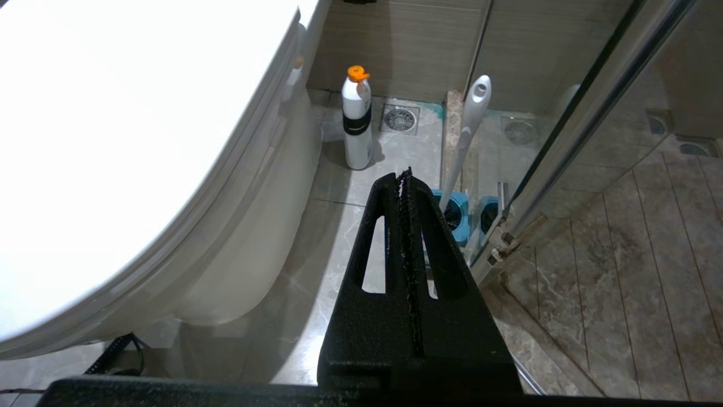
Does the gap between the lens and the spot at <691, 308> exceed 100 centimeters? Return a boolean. False
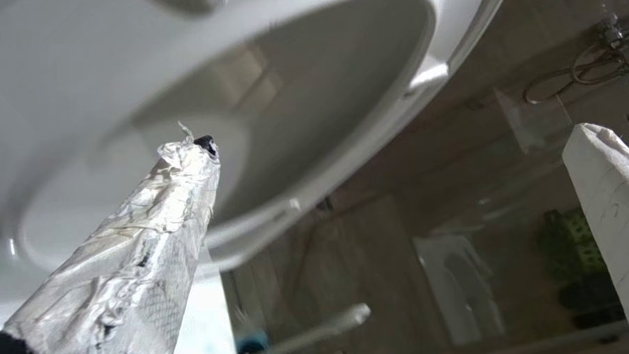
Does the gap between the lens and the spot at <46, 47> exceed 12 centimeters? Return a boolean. True
